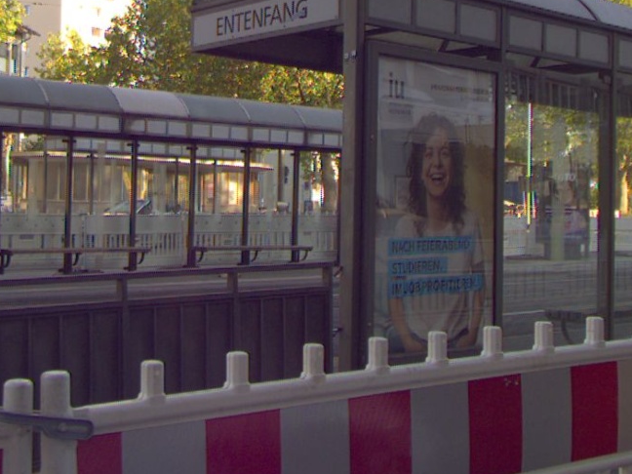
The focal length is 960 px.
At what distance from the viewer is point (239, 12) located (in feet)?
20.9

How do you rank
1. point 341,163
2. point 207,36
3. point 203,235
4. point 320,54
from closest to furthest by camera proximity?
1. point 341,163
2. point 207,36
3. point 320,54
4. point 203,235

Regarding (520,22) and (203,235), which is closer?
(520,22)

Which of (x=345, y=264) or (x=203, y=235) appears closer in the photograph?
(x=345, y=264)

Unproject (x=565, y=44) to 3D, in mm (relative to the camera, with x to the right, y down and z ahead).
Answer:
(1763, -1338, 7187)

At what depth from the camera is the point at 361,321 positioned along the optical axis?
19.0ft

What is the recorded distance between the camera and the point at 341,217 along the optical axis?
569 centimetres

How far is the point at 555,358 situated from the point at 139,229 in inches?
403

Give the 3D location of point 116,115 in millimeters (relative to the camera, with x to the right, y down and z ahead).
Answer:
(-3055, -1780, 14421)

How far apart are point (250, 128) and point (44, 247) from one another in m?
4.01

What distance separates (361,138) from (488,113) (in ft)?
3.90

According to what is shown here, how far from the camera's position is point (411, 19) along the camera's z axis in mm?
6057

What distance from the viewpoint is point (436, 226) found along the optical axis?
6226 millimetres

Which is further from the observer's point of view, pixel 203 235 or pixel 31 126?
pixel 203 235

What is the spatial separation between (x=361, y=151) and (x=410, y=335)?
1.13m

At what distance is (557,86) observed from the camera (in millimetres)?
9819

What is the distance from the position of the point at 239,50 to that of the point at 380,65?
1.67 meters

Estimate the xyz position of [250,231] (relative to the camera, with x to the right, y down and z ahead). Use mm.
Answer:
(-1319, -102, 19067)

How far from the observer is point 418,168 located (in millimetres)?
6097

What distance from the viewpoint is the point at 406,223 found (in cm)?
608

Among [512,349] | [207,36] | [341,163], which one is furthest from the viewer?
[512,349]

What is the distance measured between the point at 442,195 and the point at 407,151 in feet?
1.61

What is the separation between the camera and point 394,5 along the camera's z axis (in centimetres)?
591
